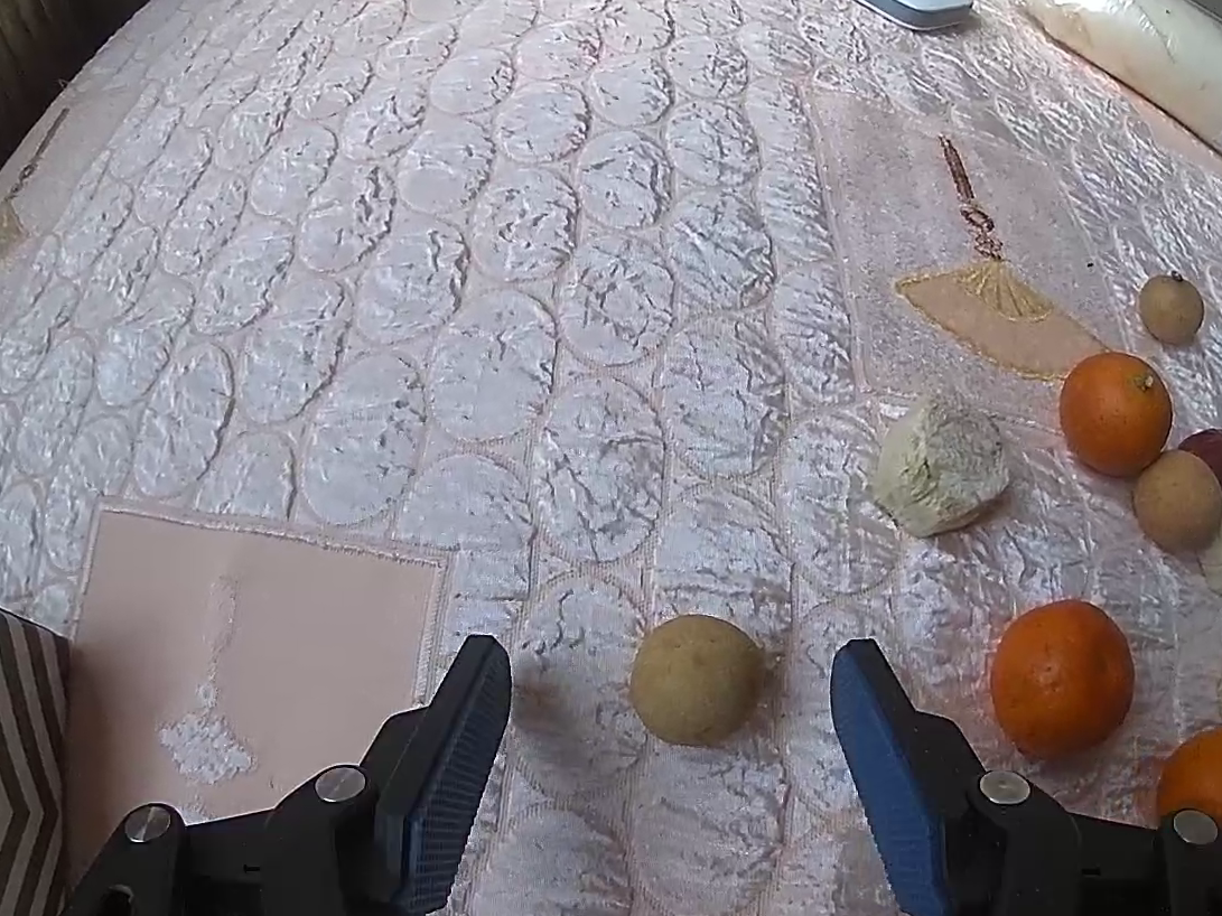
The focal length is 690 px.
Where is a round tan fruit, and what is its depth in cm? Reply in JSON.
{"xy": [697, 680], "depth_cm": 11.6}
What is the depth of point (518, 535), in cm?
14.3
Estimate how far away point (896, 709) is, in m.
0.096
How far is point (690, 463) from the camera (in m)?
0.155
